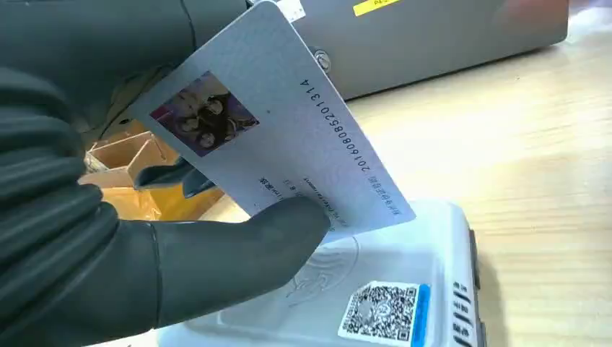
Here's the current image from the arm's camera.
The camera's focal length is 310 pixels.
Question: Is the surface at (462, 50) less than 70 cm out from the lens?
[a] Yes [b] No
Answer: [a] Yes

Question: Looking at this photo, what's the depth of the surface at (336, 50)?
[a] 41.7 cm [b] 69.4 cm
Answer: [a] 41.7 cm

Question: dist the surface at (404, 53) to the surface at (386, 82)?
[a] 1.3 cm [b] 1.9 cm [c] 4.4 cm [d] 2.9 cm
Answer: [c] 4.4 cm

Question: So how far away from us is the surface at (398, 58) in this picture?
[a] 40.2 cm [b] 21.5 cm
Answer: [a] 40.2 cm

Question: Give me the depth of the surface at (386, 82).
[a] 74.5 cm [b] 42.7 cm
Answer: [b] 42.7 cm

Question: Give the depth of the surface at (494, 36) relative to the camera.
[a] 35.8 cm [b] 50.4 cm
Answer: [a] 35.8 cm

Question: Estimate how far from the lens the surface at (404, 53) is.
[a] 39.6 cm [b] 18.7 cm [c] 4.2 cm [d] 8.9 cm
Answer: [a] 39.6 cm

